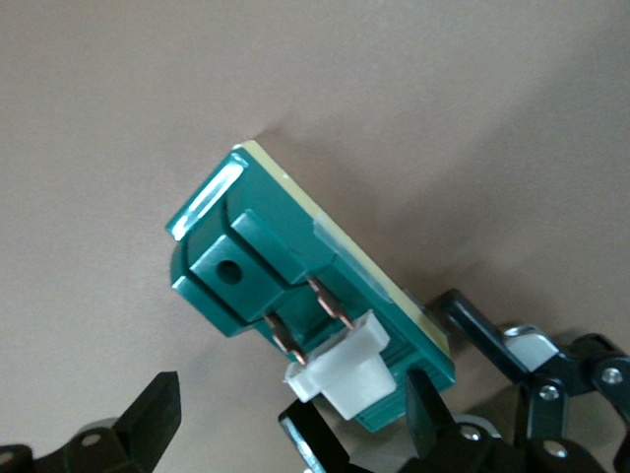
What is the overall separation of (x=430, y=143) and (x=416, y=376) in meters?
0.086

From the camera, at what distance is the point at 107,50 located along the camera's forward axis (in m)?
0.148

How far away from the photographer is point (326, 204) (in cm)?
15.6

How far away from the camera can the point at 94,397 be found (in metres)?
0.216

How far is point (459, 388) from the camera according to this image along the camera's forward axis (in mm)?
176

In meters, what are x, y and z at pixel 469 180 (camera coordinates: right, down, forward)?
(0.057, -0.022, 0.143)

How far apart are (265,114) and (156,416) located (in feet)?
0.377

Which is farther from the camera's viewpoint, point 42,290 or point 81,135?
point 42,290

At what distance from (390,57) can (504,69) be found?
0.039 m

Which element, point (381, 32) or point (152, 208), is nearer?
point (381, 32)

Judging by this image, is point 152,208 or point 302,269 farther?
point 152,208

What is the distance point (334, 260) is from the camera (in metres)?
0.132

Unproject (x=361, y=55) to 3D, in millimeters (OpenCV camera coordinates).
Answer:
(16, -65, 135)

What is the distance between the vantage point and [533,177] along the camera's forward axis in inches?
5.49

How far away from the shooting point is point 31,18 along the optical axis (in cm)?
14.9

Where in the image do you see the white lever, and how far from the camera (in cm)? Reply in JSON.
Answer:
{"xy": [344, 374], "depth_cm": 12.7}

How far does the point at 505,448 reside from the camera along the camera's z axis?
0.337ft

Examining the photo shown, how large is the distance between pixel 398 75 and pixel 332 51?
25 mm
